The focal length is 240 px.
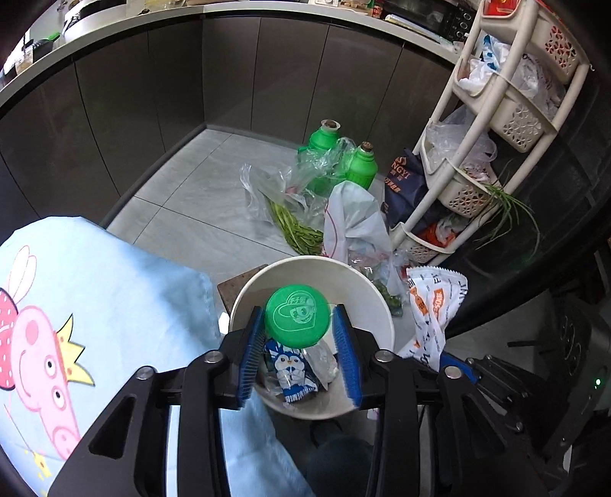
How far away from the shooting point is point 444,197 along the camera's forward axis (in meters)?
0.56

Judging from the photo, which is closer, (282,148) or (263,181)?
(263,181)

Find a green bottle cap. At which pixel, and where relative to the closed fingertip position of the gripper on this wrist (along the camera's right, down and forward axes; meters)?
(298, 317), offset (-0.001, -0.003, -0.009)

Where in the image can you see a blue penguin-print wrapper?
(292, 373)

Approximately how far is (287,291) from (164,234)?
863 mm

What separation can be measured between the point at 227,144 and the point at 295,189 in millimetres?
605

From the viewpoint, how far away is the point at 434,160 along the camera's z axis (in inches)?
22.69

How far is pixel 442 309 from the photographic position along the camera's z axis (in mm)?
145

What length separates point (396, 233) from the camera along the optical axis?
75.1 cm

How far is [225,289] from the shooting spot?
1.605ft

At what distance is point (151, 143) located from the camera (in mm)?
836

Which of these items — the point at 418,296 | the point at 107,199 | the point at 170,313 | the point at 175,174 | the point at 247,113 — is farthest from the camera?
the point at 247,113

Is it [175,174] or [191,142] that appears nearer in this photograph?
[175,174]

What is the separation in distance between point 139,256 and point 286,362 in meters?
0.23

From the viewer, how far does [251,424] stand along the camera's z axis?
0.12m

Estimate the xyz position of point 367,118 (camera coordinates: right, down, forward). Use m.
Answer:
(0.303, -0.623, 0.894)

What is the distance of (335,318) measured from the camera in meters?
0.12

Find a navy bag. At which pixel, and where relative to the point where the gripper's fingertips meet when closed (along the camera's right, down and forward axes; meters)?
(401, 184), offset (0.352, -0.287, 0.601)

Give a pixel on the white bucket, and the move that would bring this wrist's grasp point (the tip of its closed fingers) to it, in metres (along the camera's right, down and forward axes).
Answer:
(367, 283), offset (0.086, -0.001, 0.160)

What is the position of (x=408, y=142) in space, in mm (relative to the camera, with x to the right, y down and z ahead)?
(502, -530, 913)

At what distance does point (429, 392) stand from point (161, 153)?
4.187 feet
